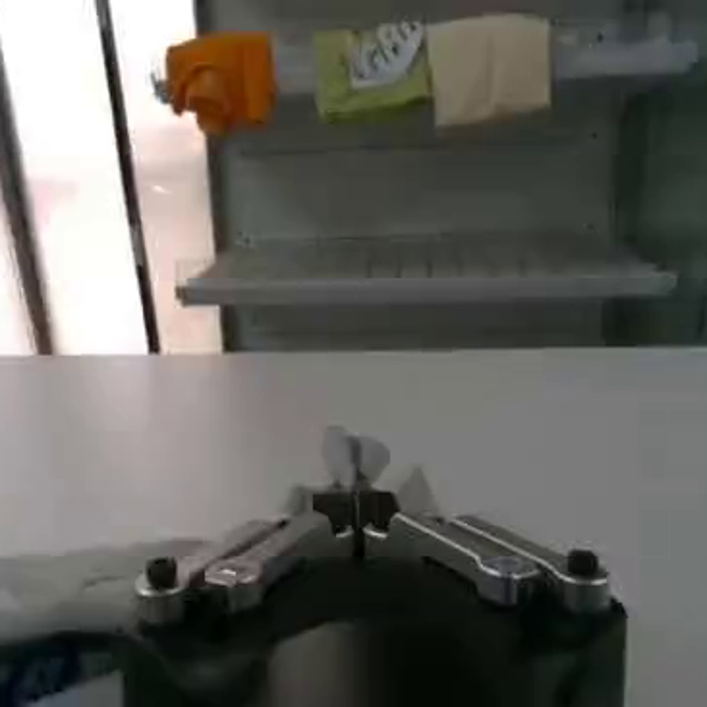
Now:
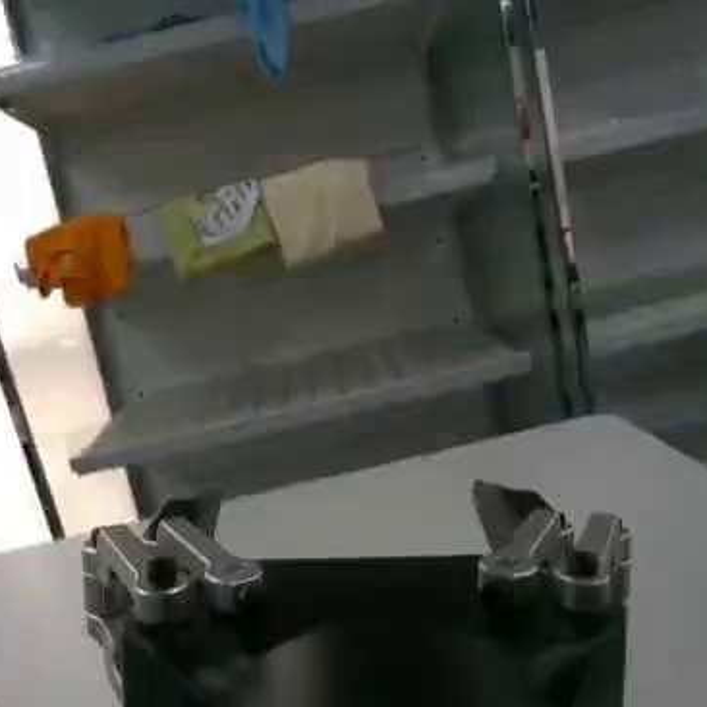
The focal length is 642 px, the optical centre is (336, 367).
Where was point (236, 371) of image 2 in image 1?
[348, 236]
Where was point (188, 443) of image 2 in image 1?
[294, 295]
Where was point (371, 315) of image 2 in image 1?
[501, 204]
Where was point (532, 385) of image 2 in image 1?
[667, 310]
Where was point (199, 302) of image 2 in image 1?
[325, 155]
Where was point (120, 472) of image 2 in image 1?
[216, 310]
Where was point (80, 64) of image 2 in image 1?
out of view
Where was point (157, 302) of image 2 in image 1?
[282, 147]
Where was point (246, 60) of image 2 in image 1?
out of view
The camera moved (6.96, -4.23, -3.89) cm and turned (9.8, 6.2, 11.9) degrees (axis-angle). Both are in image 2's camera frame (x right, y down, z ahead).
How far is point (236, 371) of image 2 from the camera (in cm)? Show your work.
Same point in image 1: (348, 236)
Lens distortion: small
Without the rotation = (348, 236) rotated by (-9.8, -6.2, -11.9) degrees = (263, 354)
Parallax in x = 263 - 236 = 27 px
Pixels from centre = 263 - 336 = -73 px
Depth = (focal length * move right - pixels from centre * move ahead) / parallax = (642 * 6.96 - (-73) * (-3.89)) / 27 = (4468.32 - 283.97) / 27 = 4184.35 / 27 = 155.0 cm
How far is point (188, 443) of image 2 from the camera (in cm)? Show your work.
Same point in image 1: (294, 295)
Lens distortion: small
Without the rotation = (294, 295) rotated by (-9.8, -6.2, -11.9) degrees = (221, 422)
Parallax in x = 221 - 188 = 33 px
Pixels from centre = 221 - 336 = -115 px
Depth = (focal length * move right - pixels from centre * move ahead) / parallax = (642 * 6.96 - (-115) * (-3.89)) / 33 = (4468.32 - 447.35) / 33 = 4020.97 / 33 = 121.8 cm
